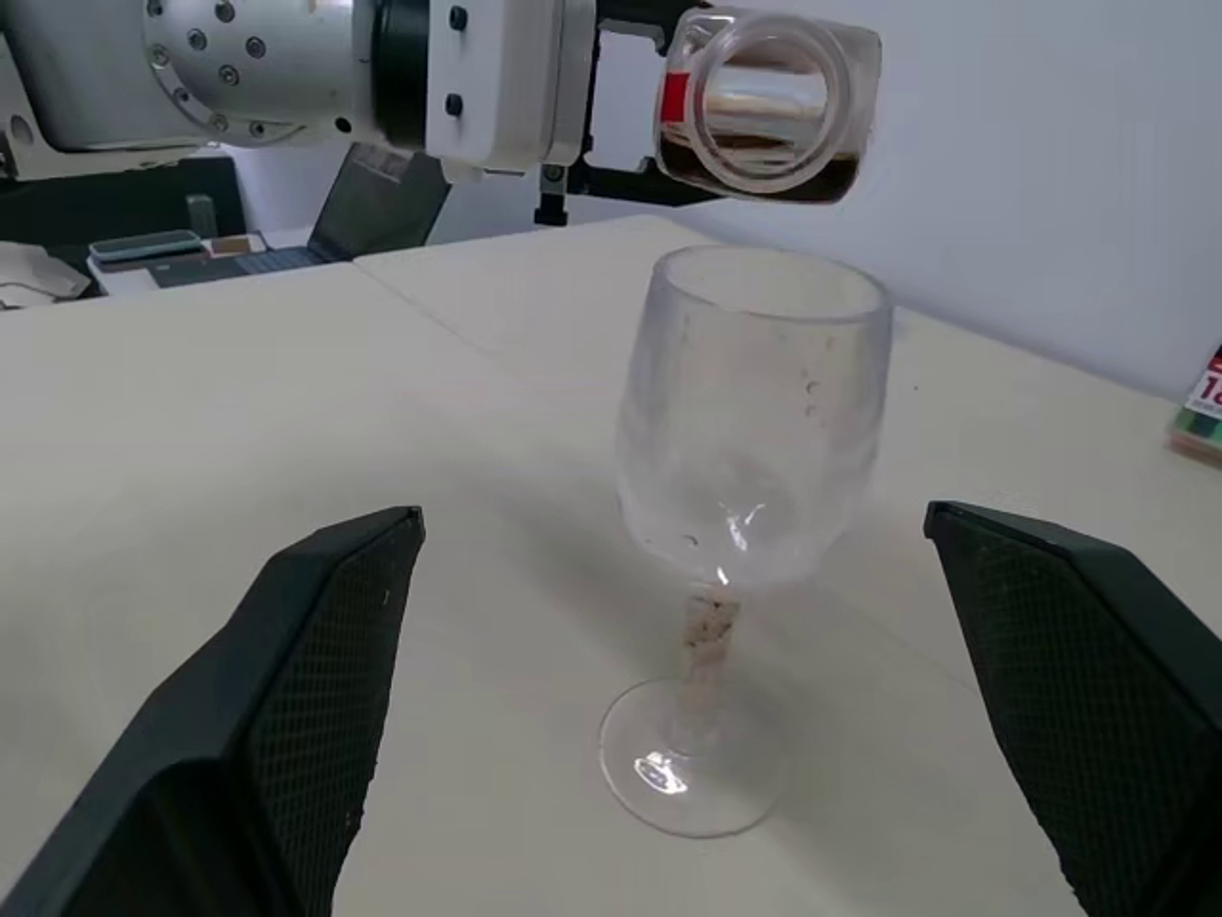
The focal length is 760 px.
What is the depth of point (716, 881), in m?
0.239
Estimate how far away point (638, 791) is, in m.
0.264
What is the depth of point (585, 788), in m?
0.265
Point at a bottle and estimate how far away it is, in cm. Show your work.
Location: (732, 132)
Edge pixels: (661, 91), (871, 121)
Apparent size = √((871 - 661)² + (121 - 91)²) = 212 px
Actual size ≈ 5.3 cm
Depth = focal length × actual size / apparent size = 760 × 5.3 / 212 = 19.0 cm
